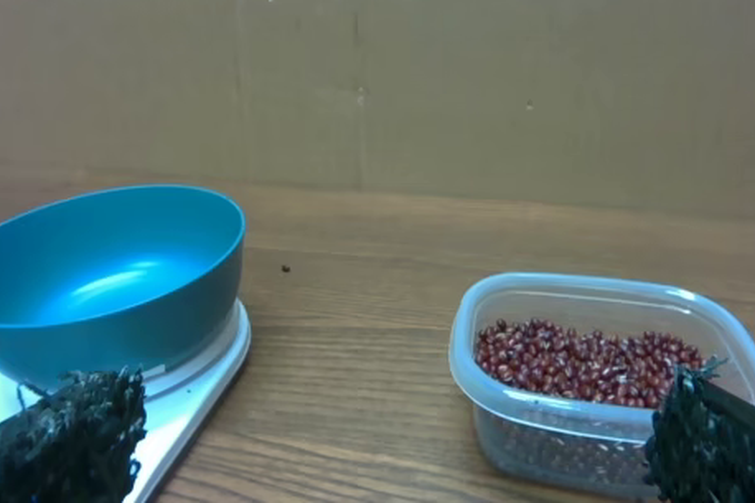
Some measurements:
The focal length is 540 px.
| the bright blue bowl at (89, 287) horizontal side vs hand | left |
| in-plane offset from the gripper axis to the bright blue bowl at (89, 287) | left by 22.7 cm / down by 14.0 cm |
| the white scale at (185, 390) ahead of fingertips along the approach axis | 17.2 cm |
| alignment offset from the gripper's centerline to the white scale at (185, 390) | left by 13.4 cm / down by 16.4 cm |
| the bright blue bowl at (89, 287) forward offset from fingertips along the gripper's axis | 24.6 cm |
